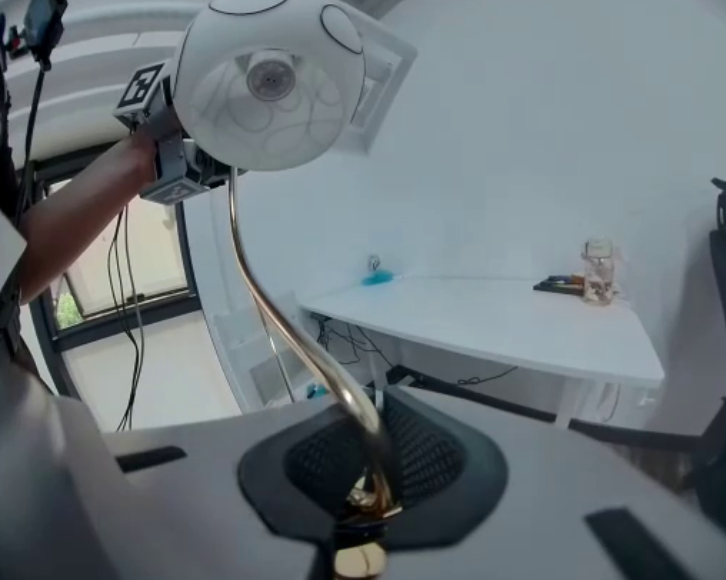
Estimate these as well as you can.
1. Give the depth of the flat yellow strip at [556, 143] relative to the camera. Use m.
I can't tell, because I don't see any flat yellow strip.
